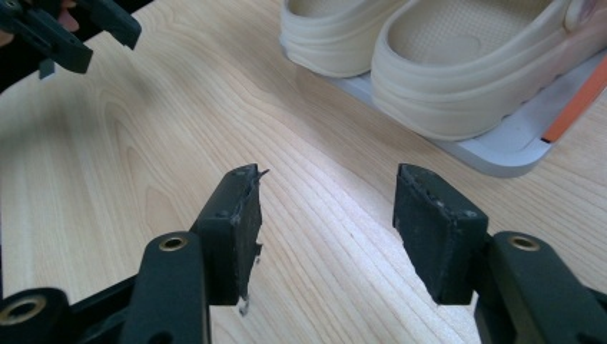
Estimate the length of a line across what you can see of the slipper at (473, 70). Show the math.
True size ≈ 11.7 cm
Edge pixels: (372, 70), (569, 70)
Apparent size = 569 − 372 = 197 px
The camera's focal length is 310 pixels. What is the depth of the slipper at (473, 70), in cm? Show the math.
Distance from the camera = focal length × true size ÷ apparent size = 310 × 11.7 ÷ 197 = 18.4 cm
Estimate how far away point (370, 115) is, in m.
0.236
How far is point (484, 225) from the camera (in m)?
0.069
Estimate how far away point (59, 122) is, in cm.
33.8
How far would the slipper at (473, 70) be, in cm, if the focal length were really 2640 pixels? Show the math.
Distance from the camera = focal length × true size ÷ apparent size = 2640 × 11.7 ÷ 197 = 156.8 cm
